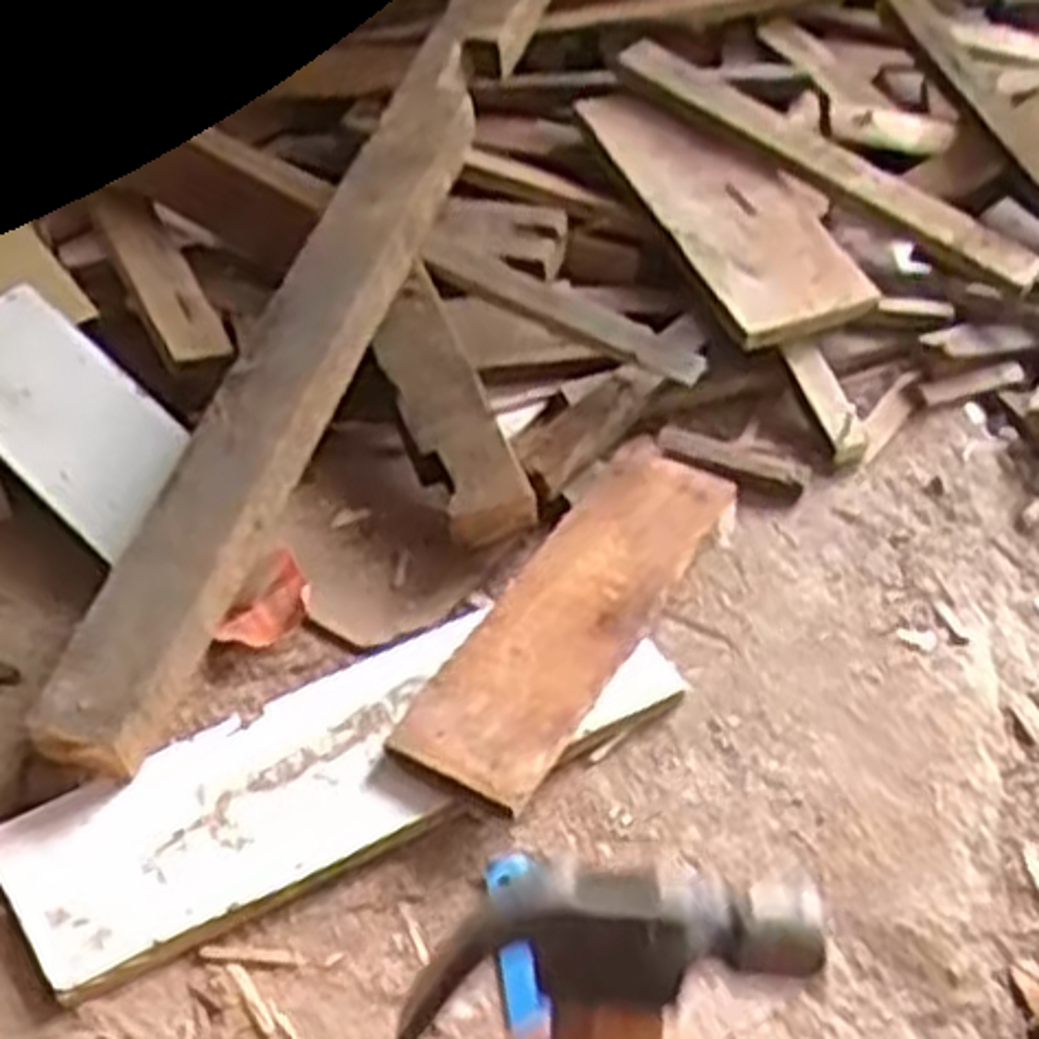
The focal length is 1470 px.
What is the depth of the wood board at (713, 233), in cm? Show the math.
Endpoints: (619, 93), (812, 336)
Physical size ≈ 24.4 cm
Size in pixels = √((812 − 619)² + (336 − 93)²) = 310 px
Distance from the camera = focal length × physical size / size in pixels = 1470 × 24.4 / 310 = 115.7 cm
